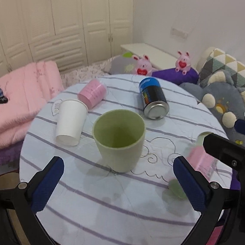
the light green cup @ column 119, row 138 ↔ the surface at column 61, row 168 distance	15.7 cm
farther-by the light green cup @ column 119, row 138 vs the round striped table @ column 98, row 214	6.6 cm
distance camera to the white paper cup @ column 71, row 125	25.5 cm
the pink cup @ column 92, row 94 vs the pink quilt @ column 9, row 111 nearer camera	the pink cup
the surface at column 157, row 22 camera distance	124.0 cm
